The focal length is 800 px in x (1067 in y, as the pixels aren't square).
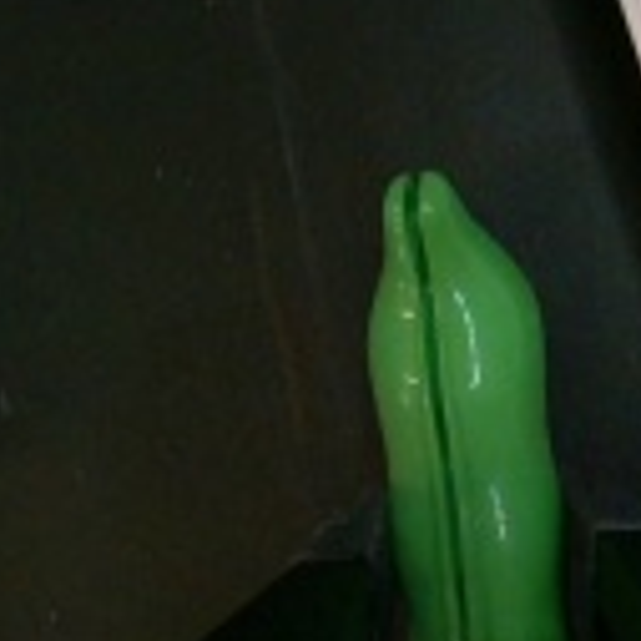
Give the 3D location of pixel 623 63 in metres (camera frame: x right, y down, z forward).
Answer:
(0.052, -0.033, 0.134)

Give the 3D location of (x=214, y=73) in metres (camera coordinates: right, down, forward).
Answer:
(-0.020, -0.036, 0.163)

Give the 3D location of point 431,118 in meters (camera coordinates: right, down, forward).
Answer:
(0.020, -0.027, 0.146)

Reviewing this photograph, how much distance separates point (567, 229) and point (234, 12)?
7.2 centimetres

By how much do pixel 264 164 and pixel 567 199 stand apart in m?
0.06

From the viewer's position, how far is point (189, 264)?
163 millimetres

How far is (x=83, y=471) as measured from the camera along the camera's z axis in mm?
171

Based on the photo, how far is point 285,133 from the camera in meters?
0.16

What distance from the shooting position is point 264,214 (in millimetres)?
158

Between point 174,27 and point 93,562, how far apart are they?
83 mm

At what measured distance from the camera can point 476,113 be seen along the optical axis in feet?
0.47

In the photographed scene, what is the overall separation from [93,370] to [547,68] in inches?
3.96

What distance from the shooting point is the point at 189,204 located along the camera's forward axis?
164mm

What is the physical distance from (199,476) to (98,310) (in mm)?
34

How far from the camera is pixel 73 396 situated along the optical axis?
0.565ft

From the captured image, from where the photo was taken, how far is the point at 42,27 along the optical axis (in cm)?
17.7

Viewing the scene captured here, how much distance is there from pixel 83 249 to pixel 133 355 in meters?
0.02

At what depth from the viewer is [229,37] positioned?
16.2 centimetres
